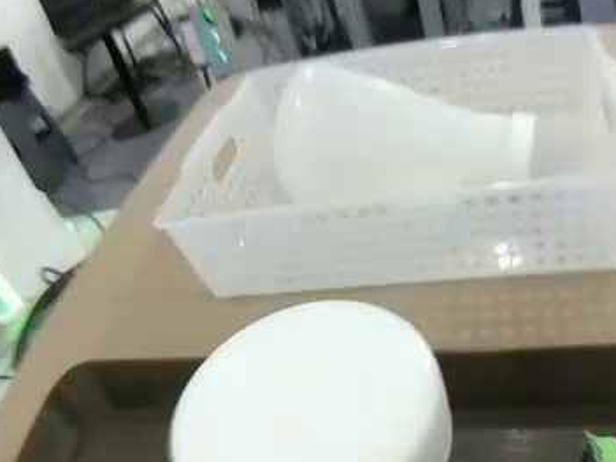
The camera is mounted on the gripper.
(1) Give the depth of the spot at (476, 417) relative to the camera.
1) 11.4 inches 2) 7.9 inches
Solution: 1) 11.4 inches
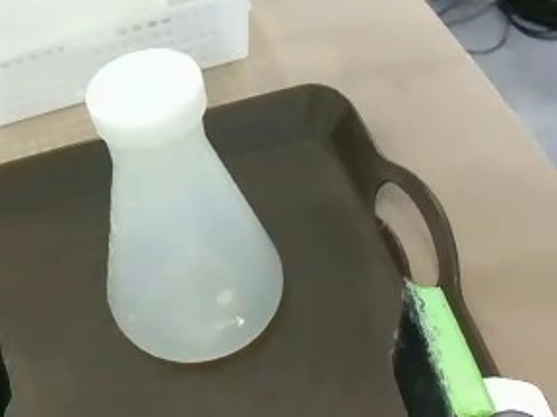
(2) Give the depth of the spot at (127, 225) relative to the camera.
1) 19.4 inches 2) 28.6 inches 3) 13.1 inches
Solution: 3) 13.1 inches
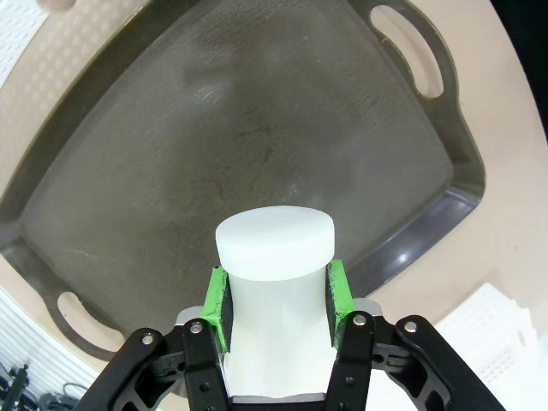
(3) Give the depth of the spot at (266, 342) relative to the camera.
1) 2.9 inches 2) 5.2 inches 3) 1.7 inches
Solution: 2) 5.2 inches
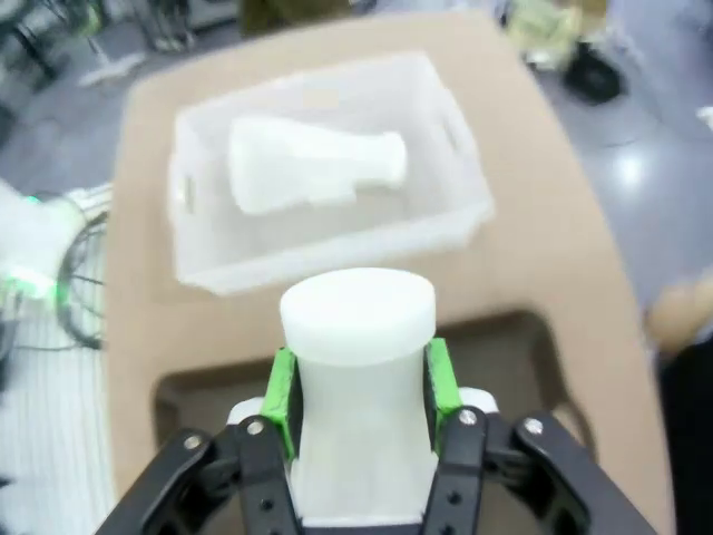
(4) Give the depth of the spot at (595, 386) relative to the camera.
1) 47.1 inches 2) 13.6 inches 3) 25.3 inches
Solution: 2) 13.6 inches
